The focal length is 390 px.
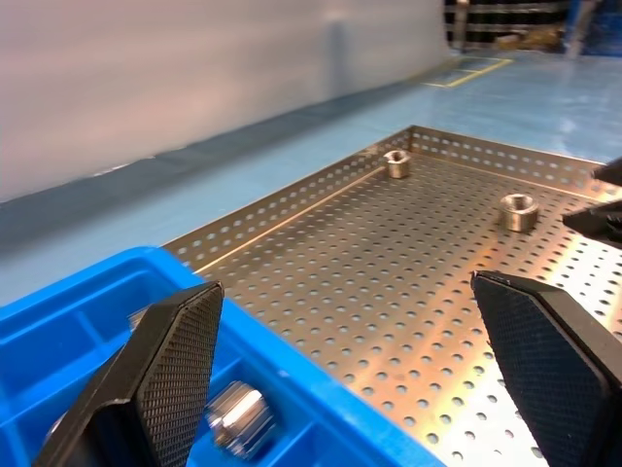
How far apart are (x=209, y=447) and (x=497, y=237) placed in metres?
0.297

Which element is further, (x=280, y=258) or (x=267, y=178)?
(x=267, y=178)

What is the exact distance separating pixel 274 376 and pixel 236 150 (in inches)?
18.42

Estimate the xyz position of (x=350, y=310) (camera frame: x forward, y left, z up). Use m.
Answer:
(0.291, -0.029, -0.057)

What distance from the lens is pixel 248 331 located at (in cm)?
20.6

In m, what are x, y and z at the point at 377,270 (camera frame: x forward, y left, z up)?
(0.328, -0.056, -0.030)

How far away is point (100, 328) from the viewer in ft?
0.845

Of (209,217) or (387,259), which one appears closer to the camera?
(387,259)

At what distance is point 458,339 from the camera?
0.857 ft

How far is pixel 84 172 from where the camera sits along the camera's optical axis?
1.774ft

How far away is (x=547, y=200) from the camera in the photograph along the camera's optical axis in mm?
408

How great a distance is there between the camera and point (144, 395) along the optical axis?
6.2cm

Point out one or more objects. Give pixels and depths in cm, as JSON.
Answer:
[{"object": "blue tray", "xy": [58, 322], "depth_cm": 24.0}, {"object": "metal roller", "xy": [235, 417], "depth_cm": 18.4}, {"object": "steel tray", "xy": [389, 303], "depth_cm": 29.5}]

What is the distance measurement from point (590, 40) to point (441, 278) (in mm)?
1138

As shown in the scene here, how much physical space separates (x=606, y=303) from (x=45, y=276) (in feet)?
1.567

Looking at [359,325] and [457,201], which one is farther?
[457,201]

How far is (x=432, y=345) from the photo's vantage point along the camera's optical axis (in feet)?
0.855

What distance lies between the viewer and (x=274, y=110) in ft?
2.410
